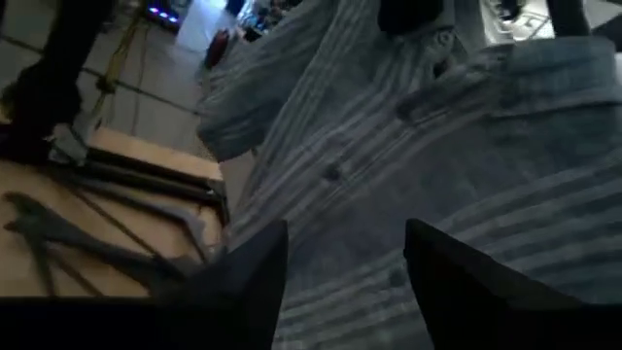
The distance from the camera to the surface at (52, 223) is 47.6 cm.
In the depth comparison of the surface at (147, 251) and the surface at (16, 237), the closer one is the surface at (16, 237).
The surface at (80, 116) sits 62.1 cm from the camera.
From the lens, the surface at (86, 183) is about 56.0 cm away.
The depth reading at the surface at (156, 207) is 62.3 cm.
